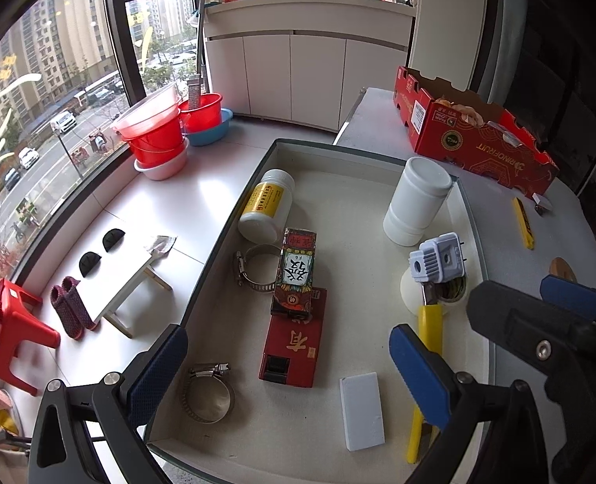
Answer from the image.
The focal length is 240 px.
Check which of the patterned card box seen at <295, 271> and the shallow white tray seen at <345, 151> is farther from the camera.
shallow white tray
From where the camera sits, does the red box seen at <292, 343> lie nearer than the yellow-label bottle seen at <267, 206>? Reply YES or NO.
YES
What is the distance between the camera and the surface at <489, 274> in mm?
188
